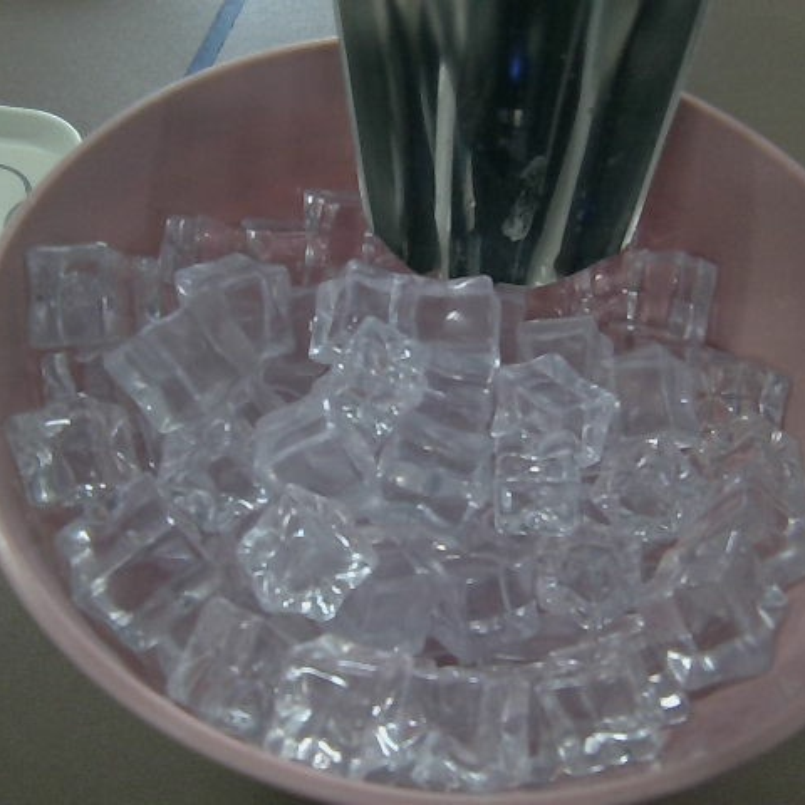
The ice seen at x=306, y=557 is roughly 1 inch across.
